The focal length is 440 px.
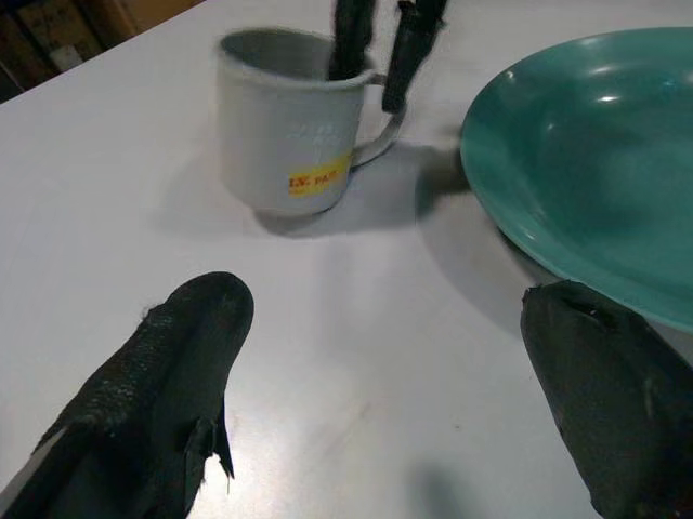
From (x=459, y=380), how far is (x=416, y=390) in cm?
2.0

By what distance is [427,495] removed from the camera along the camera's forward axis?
17.0 centimetres

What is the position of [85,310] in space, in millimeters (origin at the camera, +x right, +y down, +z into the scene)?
(-152, 29, 251)

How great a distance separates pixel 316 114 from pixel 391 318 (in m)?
0.106

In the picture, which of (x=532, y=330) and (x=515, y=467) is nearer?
(x=532, y=330)

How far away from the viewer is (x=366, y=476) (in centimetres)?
17.7

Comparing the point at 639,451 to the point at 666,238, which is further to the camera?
the point at 666,238

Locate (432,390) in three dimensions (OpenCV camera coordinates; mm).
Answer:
(36, 57, 193)

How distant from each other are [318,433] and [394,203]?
135 mm

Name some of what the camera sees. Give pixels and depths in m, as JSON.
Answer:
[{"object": "grey mug", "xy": [287, 130], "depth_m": 0.217}]

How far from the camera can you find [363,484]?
0.175 m

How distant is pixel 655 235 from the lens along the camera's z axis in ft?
0.743

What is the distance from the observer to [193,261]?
0.858ft

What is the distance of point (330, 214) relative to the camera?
0.262 meters

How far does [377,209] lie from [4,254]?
0.810 ft

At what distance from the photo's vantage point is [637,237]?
0.227 meters

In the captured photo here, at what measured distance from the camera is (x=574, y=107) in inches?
11.34

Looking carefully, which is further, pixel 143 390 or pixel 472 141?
pixel 472 141
